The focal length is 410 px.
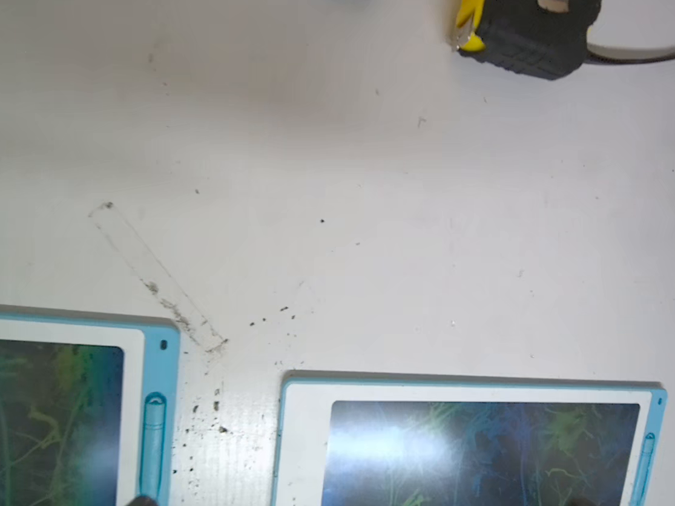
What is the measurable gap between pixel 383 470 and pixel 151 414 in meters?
0.139

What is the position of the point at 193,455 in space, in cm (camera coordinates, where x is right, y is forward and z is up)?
(-7.9, 22.2, -10.6)

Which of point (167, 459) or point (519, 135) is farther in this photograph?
point (519, 135)

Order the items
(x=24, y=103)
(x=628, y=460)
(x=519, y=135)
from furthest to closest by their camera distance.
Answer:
1. (x=628, y=460)
2. (x=519, y=135)
3. (x=24, y=103)

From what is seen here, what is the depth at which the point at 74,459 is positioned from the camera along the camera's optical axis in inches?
8.09

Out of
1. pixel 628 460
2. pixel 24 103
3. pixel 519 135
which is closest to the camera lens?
pixel 24 103

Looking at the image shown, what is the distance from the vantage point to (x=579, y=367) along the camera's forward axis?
27.1 cm

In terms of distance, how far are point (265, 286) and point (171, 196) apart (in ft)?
0.206

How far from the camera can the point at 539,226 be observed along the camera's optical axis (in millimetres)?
257

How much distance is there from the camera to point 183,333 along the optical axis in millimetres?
217

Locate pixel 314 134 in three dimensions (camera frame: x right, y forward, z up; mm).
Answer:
(-12, 225, 59)

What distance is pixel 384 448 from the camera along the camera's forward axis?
24.3cm

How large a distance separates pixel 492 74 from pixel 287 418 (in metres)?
0.224

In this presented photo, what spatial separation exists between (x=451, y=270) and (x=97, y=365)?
0.198 metres

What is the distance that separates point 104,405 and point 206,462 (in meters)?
0.061

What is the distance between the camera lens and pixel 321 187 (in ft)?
0.746

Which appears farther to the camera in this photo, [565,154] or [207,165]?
[565,154]

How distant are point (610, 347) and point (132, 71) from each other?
1.094ft

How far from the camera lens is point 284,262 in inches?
8.86

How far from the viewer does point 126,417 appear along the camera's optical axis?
0.209 meters

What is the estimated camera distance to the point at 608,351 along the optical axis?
0.276m

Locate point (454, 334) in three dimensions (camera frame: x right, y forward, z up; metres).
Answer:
(0.074, 0.249, -0.049)
